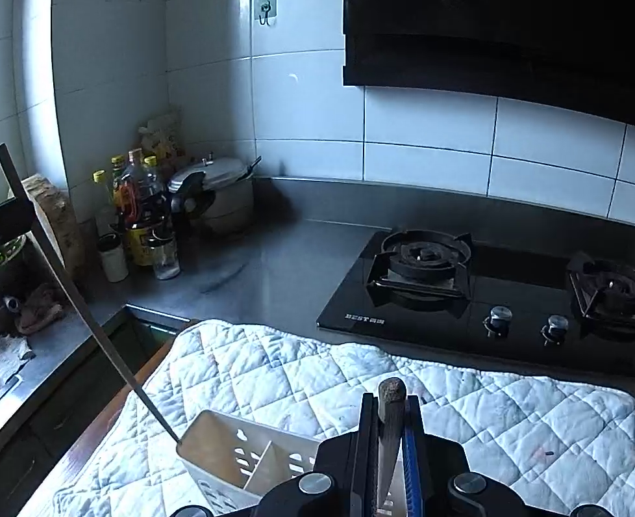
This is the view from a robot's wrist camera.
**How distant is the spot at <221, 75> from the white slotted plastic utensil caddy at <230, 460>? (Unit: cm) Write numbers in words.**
One hundred five centimetres.

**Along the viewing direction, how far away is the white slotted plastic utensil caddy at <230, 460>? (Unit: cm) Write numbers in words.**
Thirty-four centimetres.

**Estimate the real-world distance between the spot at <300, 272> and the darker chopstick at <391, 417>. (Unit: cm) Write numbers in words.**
Seventy-seven centimetres.

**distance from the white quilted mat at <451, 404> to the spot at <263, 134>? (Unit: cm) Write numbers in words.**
Ninety centimetres.

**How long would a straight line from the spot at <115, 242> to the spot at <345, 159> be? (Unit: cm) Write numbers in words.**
Sixty-three centimetres.

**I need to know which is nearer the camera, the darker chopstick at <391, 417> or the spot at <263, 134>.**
The darker chopstick at <391, 417>.

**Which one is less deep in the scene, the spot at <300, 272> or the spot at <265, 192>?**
The spot at <300, 272>.

